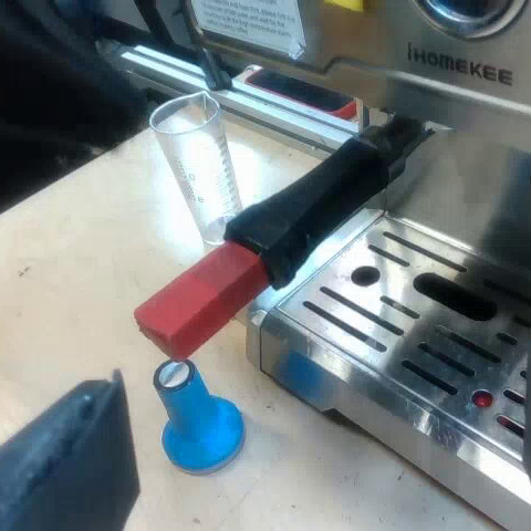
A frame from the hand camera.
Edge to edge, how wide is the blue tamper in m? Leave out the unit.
0.047
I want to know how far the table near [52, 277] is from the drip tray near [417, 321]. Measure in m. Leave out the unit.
0.342
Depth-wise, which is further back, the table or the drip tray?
table
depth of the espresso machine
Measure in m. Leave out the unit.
0.212
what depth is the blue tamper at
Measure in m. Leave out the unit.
0.399
